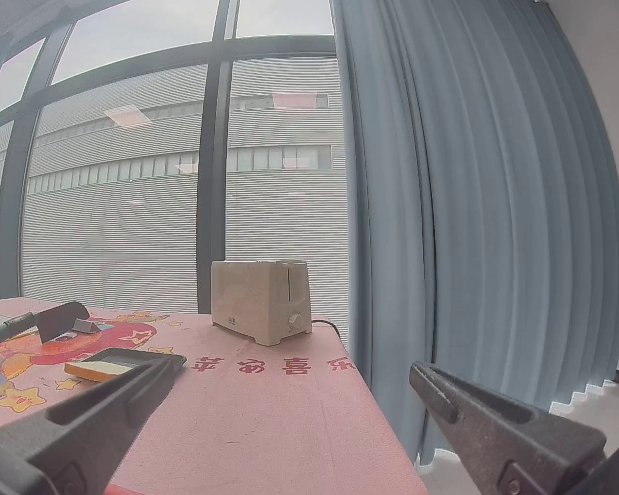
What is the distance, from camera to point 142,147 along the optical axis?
1.069 meters

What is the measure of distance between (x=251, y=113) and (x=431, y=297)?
1.082 meters

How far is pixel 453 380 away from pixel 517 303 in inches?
45.18

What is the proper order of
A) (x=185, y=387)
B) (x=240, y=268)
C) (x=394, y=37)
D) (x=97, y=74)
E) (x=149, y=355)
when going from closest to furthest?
(x=185, y=387), (x=149, y=355), (x=240, y=268), (x=394, y=37), (x=97, y=74)

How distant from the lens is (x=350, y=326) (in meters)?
0.843

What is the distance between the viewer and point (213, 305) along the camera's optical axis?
0.563 m

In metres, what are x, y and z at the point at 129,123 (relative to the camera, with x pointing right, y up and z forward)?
(-0.959, 0.669, 1.070)

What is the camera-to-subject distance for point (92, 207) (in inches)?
41.10

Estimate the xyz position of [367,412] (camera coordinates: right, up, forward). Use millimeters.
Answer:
(63, -176, 240)

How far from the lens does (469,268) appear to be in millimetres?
860

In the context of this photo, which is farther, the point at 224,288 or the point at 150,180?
the point at 150,180

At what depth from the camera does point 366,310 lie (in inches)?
33.02

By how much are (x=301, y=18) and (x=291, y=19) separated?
54mm

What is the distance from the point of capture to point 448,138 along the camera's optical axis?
0.868 meters

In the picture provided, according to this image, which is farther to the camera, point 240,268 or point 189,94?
point 189,94

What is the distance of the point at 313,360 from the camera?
1.252ft

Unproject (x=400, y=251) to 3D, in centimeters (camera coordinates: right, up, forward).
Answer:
(28.5, -1.3, 76.8)

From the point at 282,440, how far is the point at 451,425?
0.185 metres

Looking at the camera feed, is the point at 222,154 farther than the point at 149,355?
Yes

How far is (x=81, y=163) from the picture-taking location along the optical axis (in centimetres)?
104.8

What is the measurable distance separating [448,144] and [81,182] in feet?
5.923

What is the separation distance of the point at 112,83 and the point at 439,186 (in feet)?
5.938

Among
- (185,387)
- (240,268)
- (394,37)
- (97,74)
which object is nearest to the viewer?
(185,387)
